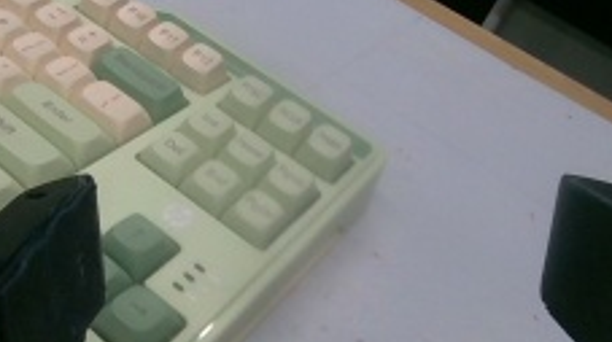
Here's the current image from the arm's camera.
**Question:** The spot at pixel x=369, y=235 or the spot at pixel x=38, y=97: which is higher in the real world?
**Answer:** spot at pixel x=38, y=97

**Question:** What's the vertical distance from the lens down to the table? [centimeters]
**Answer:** 16.9

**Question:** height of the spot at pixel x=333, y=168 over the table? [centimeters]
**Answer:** 3.5

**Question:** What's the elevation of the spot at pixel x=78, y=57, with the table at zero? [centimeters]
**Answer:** 3.0

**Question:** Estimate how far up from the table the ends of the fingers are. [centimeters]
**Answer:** 9.4

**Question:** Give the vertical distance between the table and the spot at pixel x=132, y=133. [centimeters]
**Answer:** 2.8

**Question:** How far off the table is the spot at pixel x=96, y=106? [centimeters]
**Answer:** 3.1

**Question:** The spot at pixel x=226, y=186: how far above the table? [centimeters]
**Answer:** 3.3

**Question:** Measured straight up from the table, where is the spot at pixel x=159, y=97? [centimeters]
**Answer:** 3.5

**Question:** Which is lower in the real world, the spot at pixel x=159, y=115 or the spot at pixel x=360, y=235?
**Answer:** spot at pixel x=360, y=235

